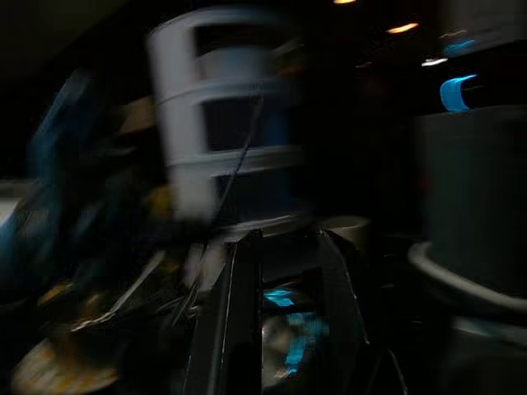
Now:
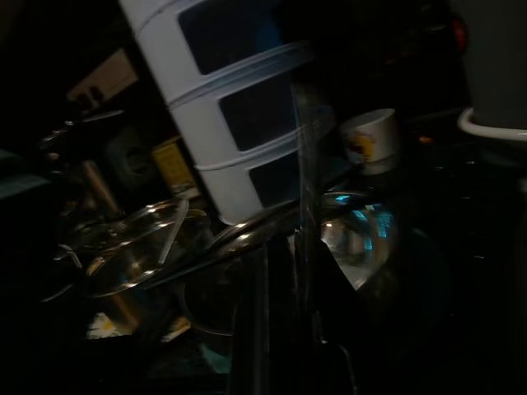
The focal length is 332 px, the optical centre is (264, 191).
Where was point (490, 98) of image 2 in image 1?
[437, 240]
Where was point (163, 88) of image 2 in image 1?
[169, 152]
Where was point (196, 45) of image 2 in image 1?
[206, 127]
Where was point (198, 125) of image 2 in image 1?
[188, 191]
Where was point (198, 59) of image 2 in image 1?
[205, 139]
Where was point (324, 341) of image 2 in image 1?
on the gripper
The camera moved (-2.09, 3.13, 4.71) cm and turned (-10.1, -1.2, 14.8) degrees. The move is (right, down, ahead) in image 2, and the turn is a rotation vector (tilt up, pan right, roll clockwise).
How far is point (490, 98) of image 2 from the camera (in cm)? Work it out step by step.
Match in image 1: (437, 240)
Lens distortion: small
Without the rotation = (437, 240) rotated by (10.1, 1.2, -14.8) degrees = (445, 135)
Shift in x = 445 − 490 = -45 px
Pixels from centre = 445 − 264 = 181 px
Depth = (focal length × move right − pixels from centre × move ahead) / shift = (332 × (-2.09) − 181 × 4.71) / (-45) = (-693.88 − 852.51) / (-45) = -1546.39 / (-45) = 34.4 cm
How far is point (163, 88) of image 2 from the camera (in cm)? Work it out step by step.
Match in image 1: (169, 152)
Lens distortion: small
Without the rotation = (169, 152) rotated by (10.1, 1.2, -14.8) degrees = (159, 118)
Shift in y = 118 − 88 = 30 px
Pixels from centre = 118 − 191 = -73 px
Depth = (focal length × move down − pixels from centre × move ahead) / shift = (332 × 3.13 − (-73) × 4.71) / 30 = (1039.16 − (-343.83)) / 30 = 1382.99 / 30 = 46.1 cm
